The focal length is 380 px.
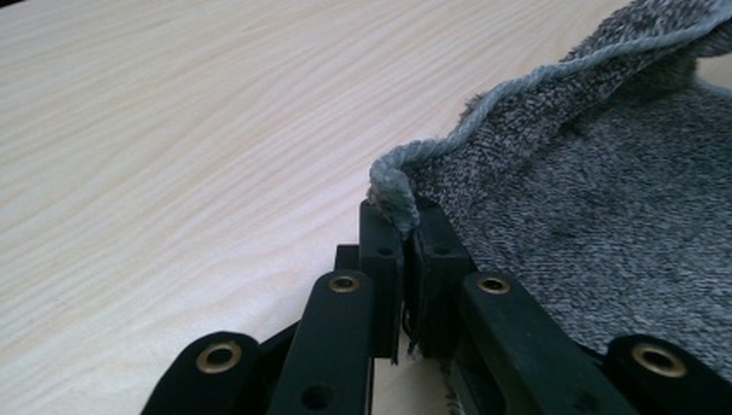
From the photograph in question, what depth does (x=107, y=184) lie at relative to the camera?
0.21 metres

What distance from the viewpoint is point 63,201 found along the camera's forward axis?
7.85 inches

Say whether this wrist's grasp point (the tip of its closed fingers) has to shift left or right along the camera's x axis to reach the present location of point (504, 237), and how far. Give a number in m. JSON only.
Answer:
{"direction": "right", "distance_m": 0.056}

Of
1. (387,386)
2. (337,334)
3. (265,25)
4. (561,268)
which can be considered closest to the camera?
(337,334)

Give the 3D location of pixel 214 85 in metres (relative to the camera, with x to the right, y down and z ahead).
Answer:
(-0.101, -0.082, 0.250)

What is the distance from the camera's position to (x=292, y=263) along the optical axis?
17.6 centimetres

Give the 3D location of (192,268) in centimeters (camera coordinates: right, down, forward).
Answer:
(-8.2, 2.9, 17.6)

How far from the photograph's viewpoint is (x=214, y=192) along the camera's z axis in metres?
0.20

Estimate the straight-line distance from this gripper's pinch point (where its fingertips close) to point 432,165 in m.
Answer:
0.04

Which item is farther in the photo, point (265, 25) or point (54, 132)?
point (265, 25)

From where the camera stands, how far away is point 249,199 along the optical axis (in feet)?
0.65

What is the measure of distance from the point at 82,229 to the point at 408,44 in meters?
0.23

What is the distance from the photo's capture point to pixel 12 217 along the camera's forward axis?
0.638ft

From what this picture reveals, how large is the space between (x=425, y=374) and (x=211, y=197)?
5.38 inches

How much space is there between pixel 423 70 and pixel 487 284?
8.21 inches

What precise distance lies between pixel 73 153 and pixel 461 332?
0.25 m

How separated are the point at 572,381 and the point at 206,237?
0.17 metres

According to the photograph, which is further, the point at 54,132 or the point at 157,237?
the point at 54,132

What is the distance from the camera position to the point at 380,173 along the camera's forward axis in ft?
0.34

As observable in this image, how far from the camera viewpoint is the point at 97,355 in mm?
154

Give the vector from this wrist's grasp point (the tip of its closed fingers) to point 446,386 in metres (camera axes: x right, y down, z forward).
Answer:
(0.021, 0.062, 0.031)

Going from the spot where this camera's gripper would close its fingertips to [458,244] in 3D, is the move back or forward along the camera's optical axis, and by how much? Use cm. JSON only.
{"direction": "back", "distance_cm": 2.7}

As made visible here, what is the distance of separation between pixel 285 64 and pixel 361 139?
91 mm

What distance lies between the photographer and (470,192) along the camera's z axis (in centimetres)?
17.4

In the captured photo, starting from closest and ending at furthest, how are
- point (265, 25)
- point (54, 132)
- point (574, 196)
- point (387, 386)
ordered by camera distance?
point (387, 386) → point (574, 196) → point (54, 132) → point (265, 25)

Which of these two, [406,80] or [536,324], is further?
[406,80]

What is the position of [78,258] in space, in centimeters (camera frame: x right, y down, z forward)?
(-14.0, 2.5, 18.0)
